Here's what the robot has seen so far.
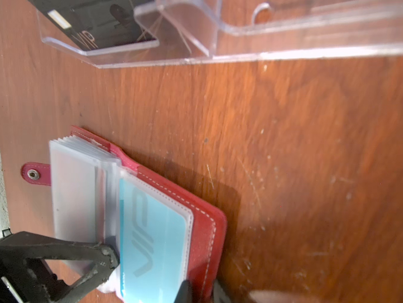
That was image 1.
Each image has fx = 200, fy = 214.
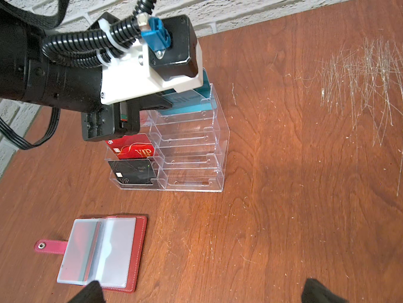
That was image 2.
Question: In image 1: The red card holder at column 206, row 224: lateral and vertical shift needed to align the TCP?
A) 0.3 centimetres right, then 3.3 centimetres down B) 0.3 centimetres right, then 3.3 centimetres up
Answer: B

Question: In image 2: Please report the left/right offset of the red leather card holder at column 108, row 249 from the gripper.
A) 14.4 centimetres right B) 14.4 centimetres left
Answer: B

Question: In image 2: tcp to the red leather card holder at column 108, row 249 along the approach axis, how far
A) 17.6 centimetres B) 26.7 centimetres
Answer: A

